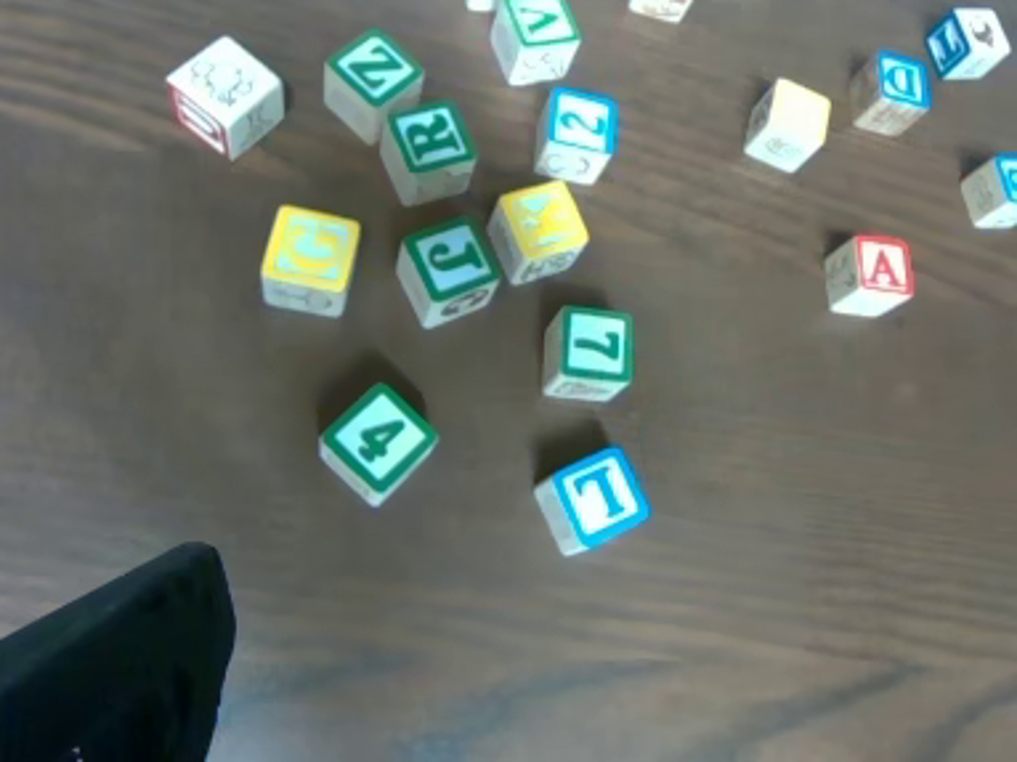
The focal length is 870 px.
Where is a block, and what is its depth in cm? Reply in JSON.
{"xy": [224, 88], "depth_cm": 33.4}
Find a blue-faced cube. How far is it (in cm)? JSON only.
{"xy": [577, 118], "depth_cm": 38.2}
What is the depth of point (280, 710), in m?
0.29
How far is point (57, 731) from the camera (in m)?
0.07
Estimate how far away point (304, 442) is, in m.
0.33
